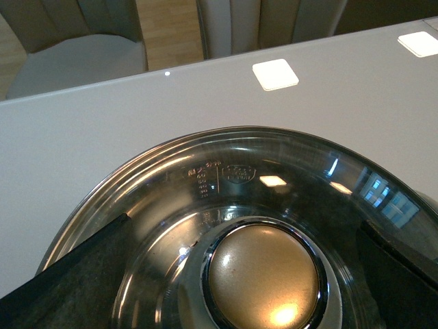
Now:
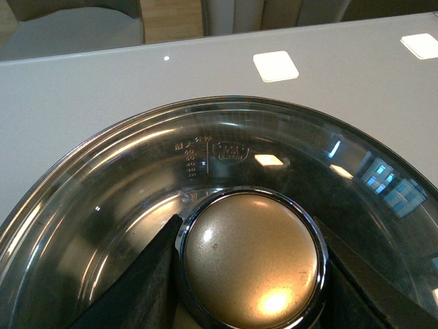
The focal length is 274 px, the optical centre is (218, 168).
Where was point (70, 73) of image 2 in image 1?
[82, 104]
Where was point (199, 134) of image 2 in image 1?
[209, 160]
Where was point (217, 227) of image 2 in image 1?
[234, 255]
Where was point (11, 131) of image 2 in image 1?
[32, 163]
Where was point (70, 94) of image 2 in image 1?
[83, 124]
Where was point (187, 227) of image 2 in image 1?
[210, 254]
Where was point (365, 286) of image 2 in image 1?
on the gripper
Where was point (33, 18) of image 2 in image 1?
[41, 49]
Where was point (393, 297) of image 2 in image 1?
on the gripper
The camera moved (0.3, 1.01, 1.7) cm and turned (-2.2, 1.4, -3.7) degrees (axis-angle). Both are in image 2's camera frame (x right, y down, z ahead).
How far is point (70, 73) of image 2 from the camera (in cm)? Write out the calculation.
In image 1: (82, 104)
Lens distortion: small
Corrected for the turn = (82, 104) rotated by (2.2, -1.4, 3.7) degrees = (77, 83)
Shift in y = 83 - 73 = 10 px
Pixels from centre = 83 - 168 = -85 px
Depth = (focal length * move down - pixels from centre * move ahead) / shift = (274 * 1.01 - (-85) * 1.7) / 10 = (276.74 - (-144.5)) / 10 = 421.24 / 10 = 42.1 cm
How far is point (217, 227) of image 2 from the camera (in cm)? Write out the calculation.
In image 1: (234, 255)
Lens distortion: small
Corrected for the turn = (234, 255) rotated by (2.2, -1.4, 3.7) degrees = (222, 244)
Shift in y = 244 - 227 = 17 px
Pixels from centre = 244 - 168 = 76 px
Depth = (focal length * move down - pixels from centre * move ahead) / shift = (274 * 1.01 - 76 * 1.7) / 17 = (276.74 - 129.2) / 17 = 147.54 / 17 = 8.7 cm
